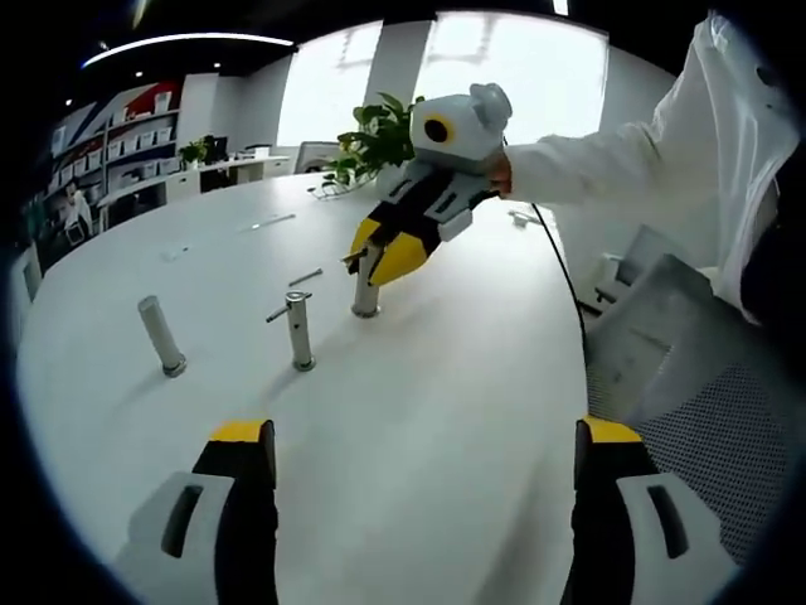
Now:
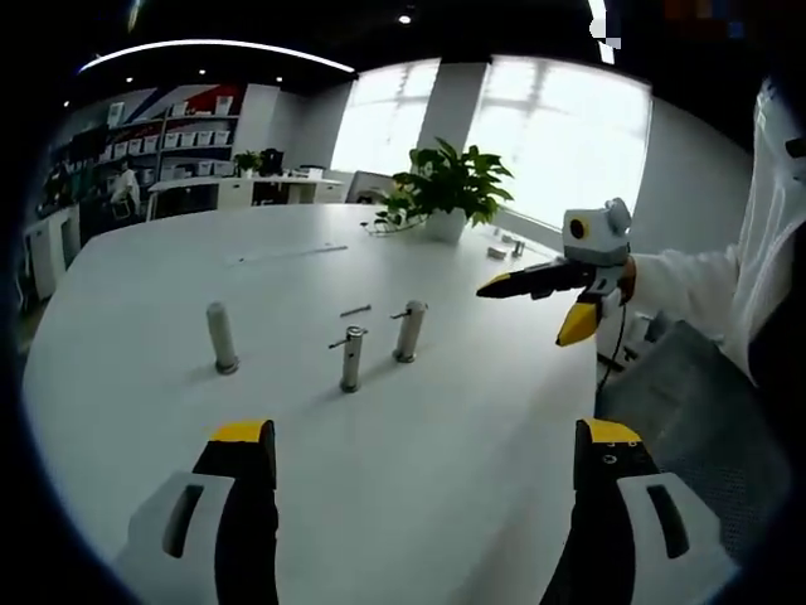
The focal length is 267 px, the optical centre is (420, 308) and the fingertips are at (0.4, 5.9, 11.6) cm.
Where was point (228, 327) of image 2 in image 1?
[164, 321]
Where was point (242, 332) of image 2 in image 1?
[186, 325]
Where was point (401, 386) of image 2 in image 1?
[364, 350]
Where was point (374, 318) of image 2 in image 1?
[326, 281]
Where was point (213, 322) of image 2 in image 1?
[149, 320]
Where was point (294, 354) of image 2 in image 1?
[241, 338]
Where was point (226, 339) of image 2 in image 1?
[165, 336]
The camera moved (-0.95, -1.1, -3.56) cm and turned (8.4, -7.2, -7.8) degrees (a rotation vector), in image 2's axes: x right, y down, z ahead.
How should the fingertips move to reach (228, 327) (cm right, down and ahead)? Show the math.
In image 1: (164, 321)
Lens distortion: too large to triangulate
Depth ≈ 18.9 cm
Right of the camera ≈ -16.9 cm
Down from the camera ≈ 1.7 cm
Offset = (right, down, depth) - fingertips = (-16.9, 1.7, 18.9) - (0.4, 5.9, 11.6) = (-17.3, -4.2, 7.3) cm
Would closing now pinch that exact spot? no
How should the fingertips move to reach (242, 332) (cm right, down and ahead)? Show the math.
In image 1: (186, 325)
Lens distortion: too large to triangulate
Depth ≈ 25.2 cm
Right of the camera ≈ -20.2 cm
Down from the camera ≈ 2.7 cm
Offset = (right, down, depth) - fingertips = (-20.2, 2.7, 25.2) - (0.4, 5.9, 11.6) = (-20.6, -3.2, 13.6) cm
Would closing now pinch that exact spot? no
